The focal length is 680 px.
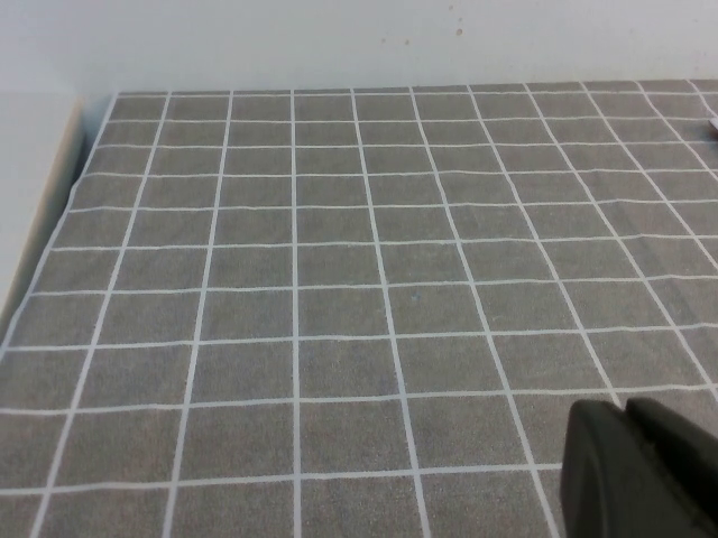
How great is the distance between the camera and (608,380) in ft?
1.088

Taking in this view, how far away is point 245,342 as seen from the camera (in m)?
0.344

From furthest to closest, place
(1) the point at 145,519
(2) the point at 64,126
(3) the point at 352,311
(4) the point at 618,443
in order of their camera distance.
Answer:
(2) the point at 64,126 > (3) the point at 352,311 > (1) the point at 145,519 > (4) the point at 618,443

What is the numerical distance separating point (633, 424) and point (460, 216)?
0.343 metres

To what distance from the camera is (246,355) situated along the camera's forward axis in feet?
1.107

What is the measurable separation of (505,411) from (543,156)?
0.249 m

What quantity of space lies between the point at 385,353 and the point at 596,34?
0.385 m

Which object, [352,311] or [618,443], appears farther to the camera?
[352,311]

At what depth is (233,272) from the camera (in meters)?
0.387

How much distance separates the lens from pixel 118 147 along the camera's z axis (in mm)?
492

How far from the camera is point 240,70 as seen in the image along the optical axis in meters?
0.563

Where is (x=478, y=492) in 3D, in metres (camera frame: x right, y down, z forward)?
(0.051, 0.089, 0.283)

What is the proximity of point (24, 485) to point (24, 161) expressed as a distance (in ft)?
0.894

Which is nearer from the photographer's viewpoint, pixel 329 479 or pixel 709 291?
pixel 329 479

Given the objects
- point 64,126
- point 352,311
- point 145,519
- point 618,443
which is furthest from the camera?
point 64,126

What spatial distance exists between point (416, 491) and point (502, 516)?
35mm

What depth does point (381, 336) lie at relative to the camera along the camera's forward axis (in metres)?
0.350

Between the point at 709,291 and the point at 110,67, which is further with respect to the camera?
the point at 110,67

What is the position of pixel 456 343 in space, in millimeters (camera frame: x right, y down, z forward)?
(52, 34, 348)

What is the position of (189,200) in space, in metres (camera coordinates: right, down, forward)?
(-0.108, -0.051, 0.442)

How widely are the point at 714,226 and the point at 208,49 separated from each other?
15.52 inches

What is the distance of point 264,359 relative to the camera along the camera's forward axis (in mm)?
336

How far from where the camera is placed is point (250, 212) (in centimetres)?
43.4
